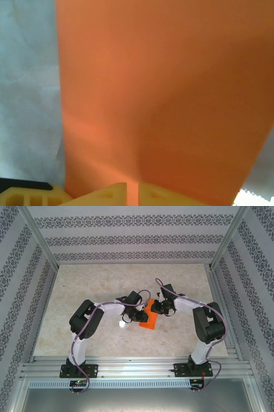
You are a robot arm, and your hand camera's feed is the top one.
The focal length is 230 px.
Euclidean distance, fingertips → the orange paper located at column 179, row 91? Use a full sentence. The separation between the fingertips and the orange paper located at column 179, row 91 measures 47 millimetres.
